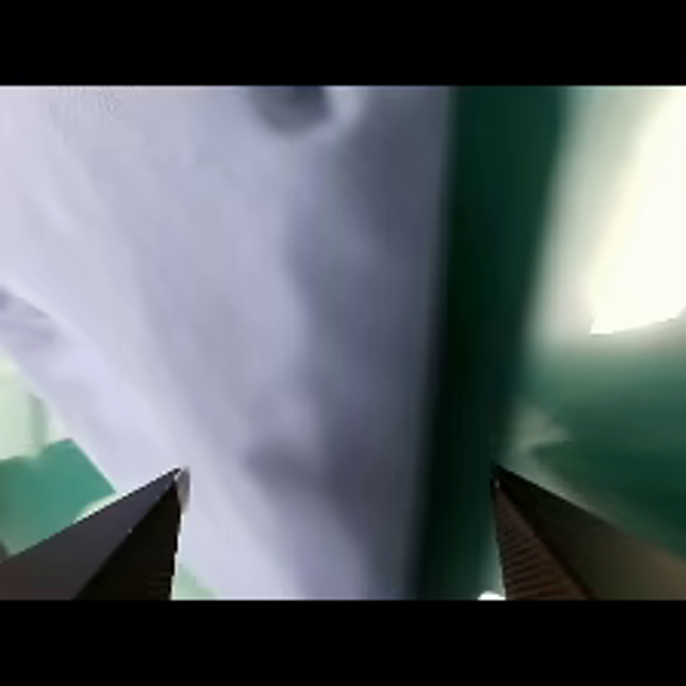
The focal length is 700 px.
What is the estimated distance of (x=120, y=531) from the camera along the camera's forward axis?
0.130m

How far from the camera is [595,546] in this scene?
0.126 meters

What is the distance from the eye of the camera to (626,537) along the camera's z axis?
13.1cm

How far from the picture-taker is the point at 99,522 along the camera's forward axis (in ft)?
0.433

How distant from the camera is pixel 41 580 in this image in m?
0.108

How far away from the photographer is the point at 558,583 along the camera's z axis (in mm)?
130

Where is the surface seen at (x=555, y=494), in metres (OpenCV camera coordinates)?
(0.056, 0.025, 0.152)

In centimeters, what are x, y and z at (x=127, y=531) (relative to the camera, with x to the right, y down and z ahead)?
(-3.2, 2.8, 13.1)

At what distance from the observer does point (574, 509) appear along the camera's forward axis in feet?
0.470

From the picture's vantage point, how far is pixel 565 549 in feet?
0.441

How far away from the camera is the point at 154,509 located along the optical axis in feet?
0.470
